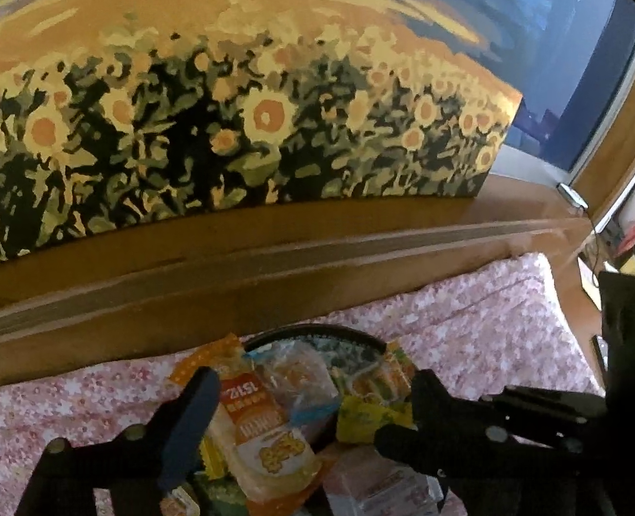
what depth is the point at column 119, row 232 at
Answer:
Somewhere near 13.8 cm.
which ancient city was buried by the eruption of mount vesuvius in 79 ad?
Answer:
pompeii was buried by that eruption, along with nearby herculaneum.
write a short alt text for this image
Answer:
robot gripper above wrapped snacks on floral fabric, below a painting of yellow flowers.
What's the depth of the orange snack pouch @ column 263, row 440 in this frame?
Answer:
I'd estimate 11.5 cm.
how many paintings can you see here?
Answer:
there's one painting.
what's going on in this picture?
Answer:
a black gripper is reaching over a pile of packaged snacks on a pink floral cloth, with a sunflower field painting propped on a wooden ledge behind.
